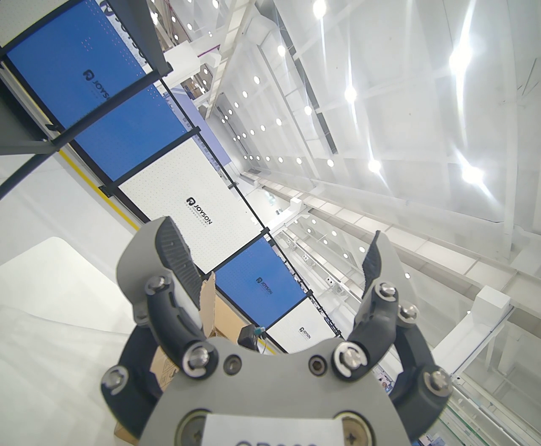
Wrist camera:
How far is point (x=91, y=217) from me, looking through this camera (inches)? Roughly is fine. 63 in
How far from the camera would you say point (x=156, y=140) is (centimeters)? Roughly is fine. 203 cm
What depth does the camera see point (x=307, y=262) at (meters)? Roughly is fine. 12.69 m
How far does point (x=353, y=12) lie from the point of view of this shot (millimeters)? 6519 mm
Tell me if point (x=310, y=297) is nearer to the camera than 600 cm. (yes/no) yes
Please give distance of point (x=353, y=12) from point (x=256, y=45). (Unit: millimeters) 6295 mm
